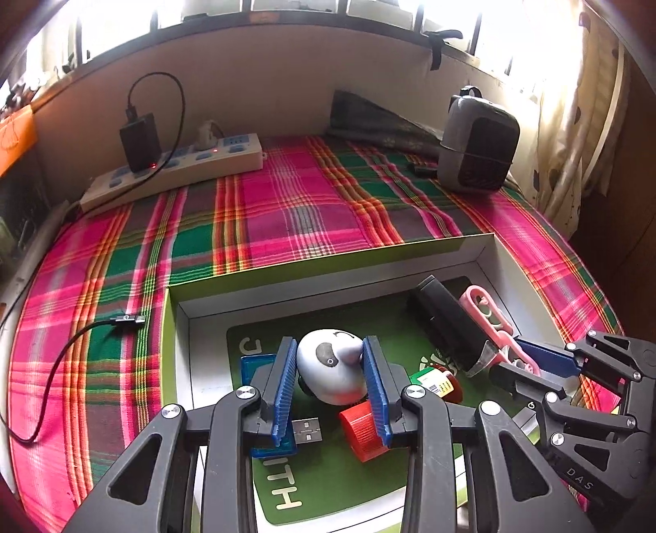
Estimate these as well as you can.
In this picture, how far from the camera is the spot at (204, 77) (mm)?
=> Approx. 239 millimeters.
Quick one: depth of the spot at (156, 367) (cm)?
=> Approx. 12.4 centimeters.
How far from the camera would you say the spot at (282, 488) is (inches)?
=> Approx. 3.6 inches.
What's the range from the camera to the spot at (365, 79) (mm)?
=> Approx. 308 millimeters.
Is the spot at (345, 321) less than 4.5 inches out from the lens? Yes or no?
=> No.
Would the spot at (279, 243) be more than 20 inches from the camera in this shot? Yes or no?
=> No.
